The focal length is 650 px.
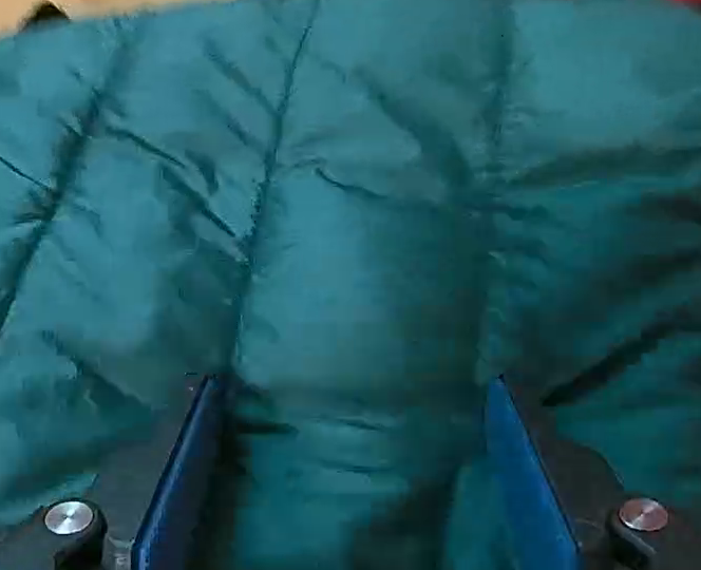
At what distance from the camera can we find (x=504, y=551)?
11.0cm

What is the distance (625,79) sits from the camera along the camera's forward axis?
132mm

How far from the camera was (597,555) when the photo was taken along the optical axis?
2.89 inches

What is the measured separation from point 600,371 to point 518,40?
0.079 meters

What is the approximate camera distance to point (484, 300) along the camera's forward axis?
0.125 meters

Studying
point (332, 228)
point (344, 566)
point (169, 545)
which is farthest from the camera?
point (332, 228)

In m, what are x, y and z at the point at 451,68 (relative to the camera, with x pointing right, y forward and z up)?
(0.023, 0.143, 0.050)

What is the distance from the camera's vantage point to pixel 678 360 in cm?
11.3

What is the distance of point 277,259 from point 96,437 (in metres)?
0.054

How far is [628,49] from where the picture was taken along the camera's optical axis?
13.5 centimetres

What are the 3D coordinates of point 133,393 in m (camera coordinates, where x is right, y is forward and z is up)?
(-0.045, 0.129, -0.023)

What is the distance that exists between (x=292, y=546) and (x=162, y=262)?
6.5 cm

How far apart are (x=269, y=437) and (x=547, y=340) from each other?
0.183 feet

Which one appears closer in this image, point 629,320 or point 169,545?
point 169,545

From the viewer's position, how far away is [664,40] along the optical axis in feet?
0.442

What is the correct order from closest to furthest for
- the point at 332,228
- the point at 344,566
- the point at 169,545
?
the point at 169,545, the point at 344,566, the point at 332,228

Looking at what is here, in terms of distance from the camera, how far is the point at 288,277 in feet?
0.422

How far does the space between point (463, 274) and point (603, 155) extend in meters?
0.039

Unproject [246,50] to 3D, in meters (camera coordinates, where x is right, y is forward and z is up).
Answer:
(-0.026, 0.156, 0.059)

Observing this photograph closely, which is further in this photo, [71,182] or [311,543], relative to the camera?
[71,182]

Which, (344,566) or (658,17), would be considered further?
(658,17)

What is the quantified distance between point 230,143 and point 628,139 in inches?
3.50

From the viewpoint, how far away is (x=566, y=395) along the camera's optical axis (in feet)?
0.384
